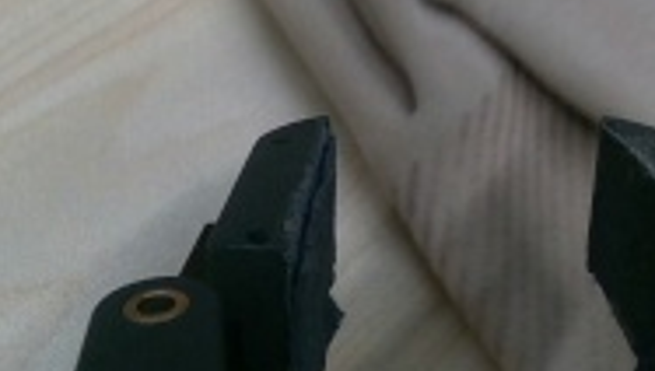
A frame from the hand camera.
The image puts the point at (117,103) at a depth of 13.4 centimeters.
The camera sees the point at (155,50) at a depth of 13.8 centimeters.
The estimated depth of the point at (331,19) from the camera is 12.3 centimeters.
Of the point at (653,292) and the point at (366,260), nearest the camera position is the point at (653,292).
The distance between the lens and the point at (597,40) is 11.7 centimeters.
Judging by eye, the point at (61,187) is 12.9 centimeters from the camera.
